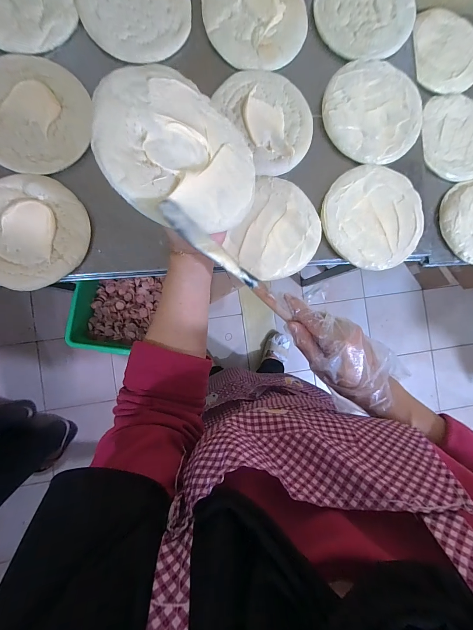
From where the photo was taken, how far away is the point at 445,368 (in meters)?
1.457

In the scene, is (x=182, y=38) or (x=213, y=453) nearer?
(x=213, y=453)

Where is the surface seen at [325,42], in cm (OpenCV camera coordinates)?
(18.1, -55.7, 59.0)

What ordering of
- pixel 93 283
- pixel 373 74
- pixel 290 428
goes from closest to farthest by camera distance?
pixel 290 428 < pixel 373 74 < pixel 93 283

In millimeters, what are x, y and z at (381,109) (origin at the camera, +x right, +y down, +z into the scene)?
(290, -411, 577)

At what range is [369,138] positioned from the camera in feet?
1.881

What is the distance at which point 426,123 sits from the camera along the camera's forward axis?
2.217ft

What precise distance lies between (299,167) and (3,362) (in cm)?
144.3

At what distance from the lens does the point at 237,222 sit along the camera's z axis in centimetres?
34.8

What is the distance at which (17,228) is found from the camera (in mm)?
496

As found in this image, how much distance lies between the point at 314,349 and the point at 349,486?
14.0 centimetres

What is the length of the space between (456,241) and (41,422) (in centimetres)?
160.7

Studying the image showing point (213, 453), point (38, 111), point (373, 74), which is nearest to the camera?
point (213, 453)

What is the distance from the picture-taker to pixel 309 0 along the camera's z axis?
588 millimetres

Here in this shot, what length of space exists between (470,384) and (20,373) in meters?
2.167

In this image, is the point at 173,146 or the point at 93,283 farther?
the point at 93,283

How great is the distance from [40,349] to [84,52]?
1.154 metres

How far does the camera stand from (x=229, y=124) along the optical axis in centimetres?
37.4

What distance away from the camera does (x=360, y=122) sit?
0.570 metres

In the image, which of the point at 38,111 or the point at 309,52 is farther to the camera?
the point at 309,52

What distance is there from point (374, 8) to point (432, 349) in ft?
4.495

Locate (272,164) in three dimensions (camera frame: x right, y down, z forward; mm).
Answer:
(69, -290, 557)

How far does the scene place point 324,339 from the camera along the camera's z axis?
306 mm
